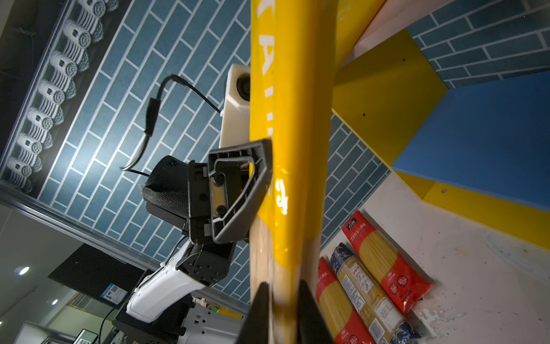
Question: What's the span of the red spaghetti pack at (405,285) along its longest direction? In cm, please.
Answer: 27

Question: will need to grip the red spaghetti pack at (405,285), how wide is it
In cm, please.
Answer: 8

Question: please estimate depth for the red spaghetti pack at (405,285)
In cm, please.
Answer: 40

